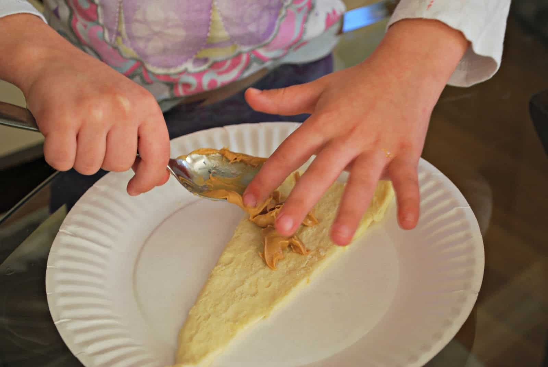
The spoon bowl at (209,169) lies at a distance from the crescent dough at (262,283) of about 68 millimeters.
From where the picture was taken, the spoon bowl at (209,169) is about 385 millimeters away.
